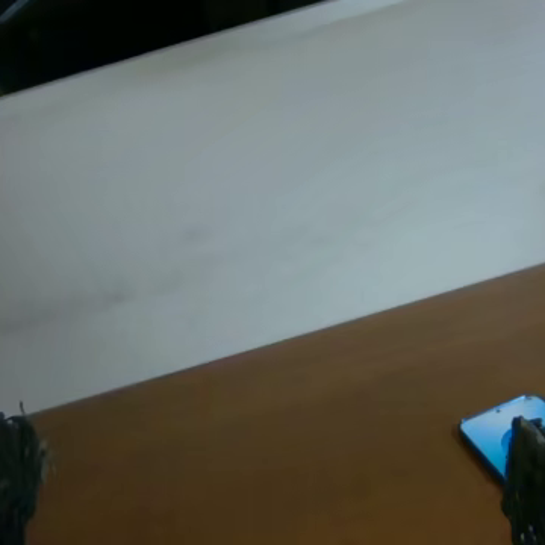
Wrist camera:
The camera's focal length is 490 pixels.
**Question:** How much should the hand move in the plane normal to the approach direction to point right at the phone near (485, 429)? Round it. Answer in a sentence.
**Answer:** The alignment correction needed for the phone near (485, 429) in gripper coordinates is 17 cm to the right and 22 cm down.

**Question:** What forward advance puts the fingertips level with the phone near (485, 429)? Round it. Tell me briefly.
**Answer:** Close to 23 cm.

